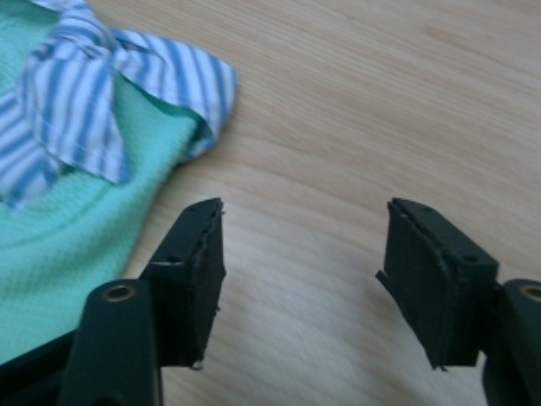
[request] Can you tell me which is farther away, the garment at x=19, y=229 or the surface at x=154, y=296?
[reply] garment at x=19, y=229
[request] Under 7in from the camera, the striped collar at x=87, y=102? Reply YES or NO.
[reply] YES
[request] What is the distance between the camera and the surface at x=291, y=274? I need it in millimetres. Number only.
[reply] 120
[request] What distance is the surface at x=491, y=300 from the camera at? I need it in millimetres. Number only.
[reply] 68
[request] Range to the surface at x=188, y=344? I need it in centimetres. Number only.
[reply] 7.3
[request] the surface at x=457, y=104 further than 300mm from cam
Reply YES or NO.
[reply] NO
